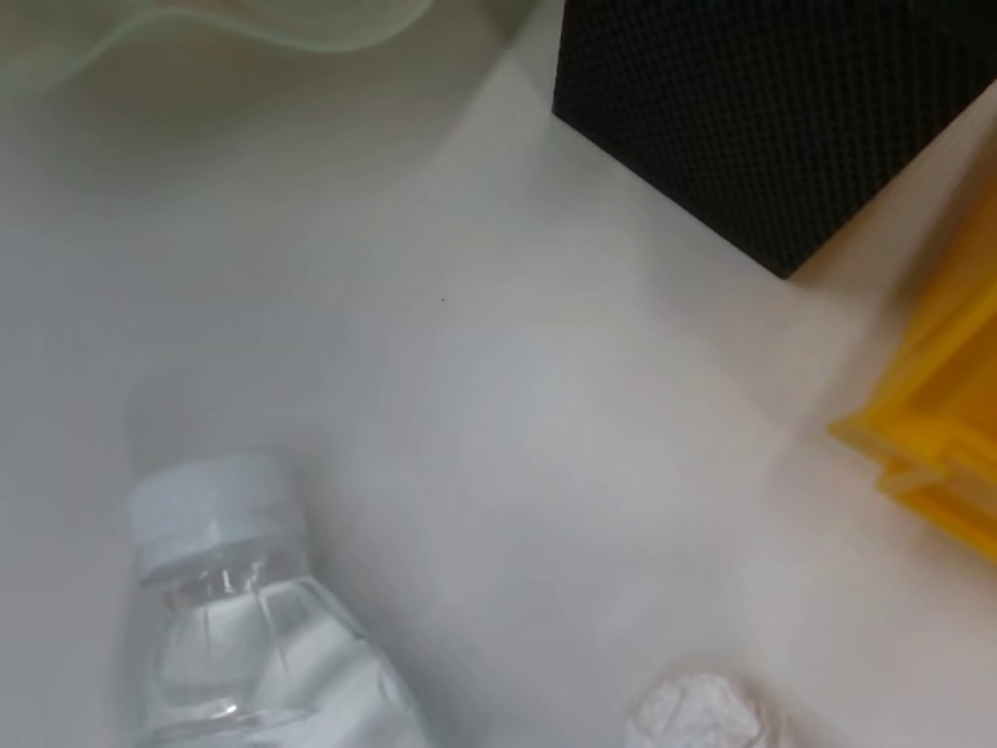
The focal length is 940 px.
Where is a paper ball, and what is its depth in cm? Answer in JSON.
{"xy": [701, 719], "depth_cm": 20.4}
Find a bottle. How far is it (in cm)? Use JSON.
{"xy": [251, 625], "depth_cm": 18.7}
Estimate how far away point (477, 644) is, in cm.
20.9
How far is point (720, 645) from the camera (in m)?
0.209
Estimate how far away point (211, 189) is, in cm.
22.9
